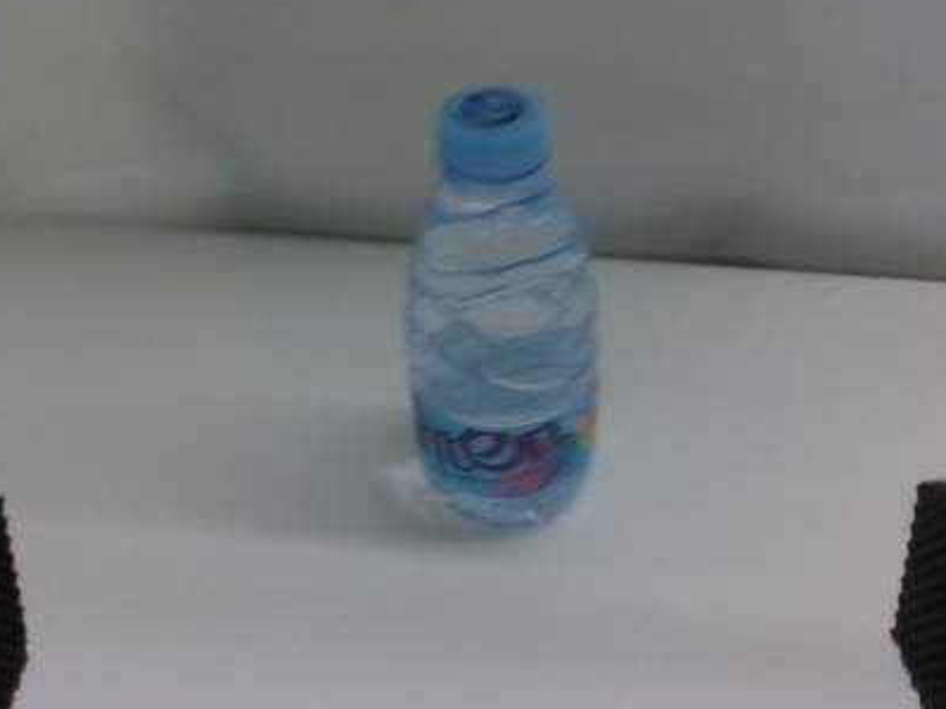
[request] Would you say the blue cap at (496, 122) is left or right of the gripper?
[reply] Right.
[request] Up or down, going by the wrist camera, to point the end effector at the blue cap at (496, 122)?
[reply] Up.
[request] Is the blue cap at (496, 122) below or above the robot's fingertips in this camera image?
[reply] Above.
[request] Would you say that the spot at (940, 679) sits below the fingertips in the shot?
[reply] Yes.
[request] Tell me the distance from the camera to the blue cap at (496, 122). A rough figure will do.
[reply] 29 cm.
